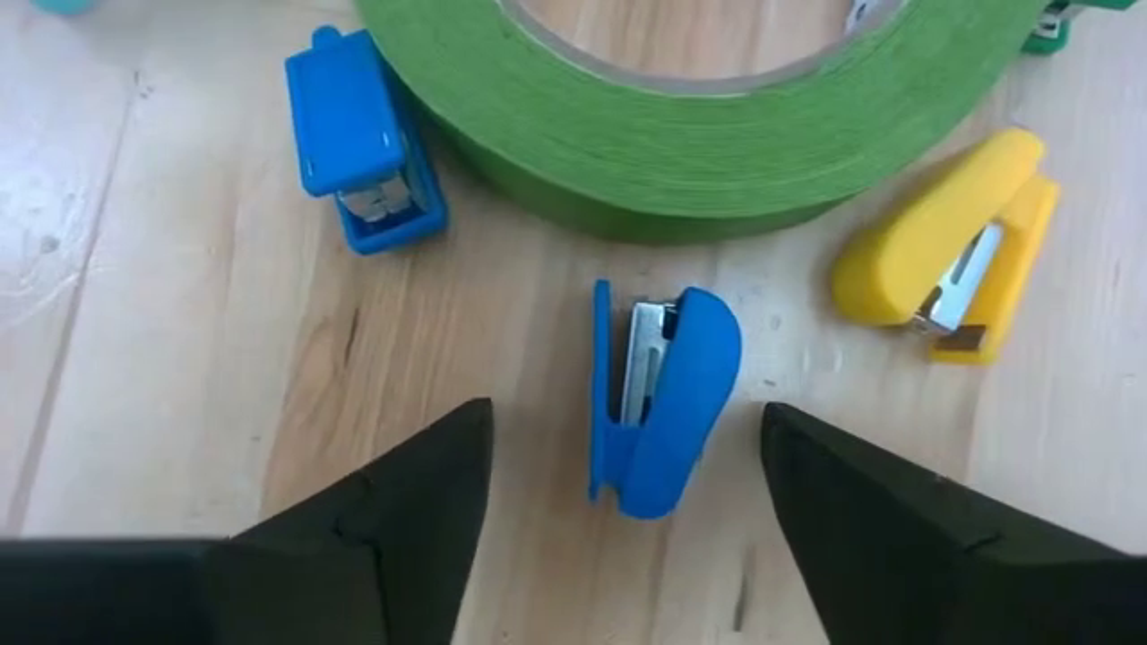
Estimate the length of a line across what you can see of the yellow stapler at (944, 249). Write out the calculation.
True size ≈ 3.5 cm
Edges: (909, 323), (1000, 132)
Size in pixels = √((1000 - 909)² + (323 - 132)²) = 212 px
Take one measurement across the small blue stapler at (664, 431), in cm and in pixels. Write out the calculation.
True size ≈ 3.5 cm
Edges: (663, 515), (668, 304)
Size in pixels = √((668 - 663)² + (515 - 304)²) = 211 px
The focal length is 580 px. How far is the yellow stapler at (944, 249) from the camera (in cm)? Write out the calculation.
Distance = focal length · true size / size in pixels = 580 · 3.5 / 212 = 9.6 cm
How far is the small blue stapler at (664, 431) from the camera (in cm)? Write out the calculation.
Distance = focal length · true size / size in pixels = 580 · 3.5 / 211 = 9.6 cm
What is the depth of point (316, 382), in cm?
11.2
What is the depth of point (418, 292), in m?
0.113
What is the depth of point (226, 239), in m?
0.114
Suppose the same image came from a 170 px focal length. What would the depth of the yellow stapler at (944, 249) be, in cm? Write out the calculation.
Distance = focal length · true size / size in pixels = 170 · 3.5 / 212 = 2.8 cm
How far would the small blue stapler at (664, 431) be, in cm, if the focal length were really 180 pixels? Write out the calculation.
Distance = focal length · true size / size in pixels = 180 · 3.5 / 211 = 3.0 cm
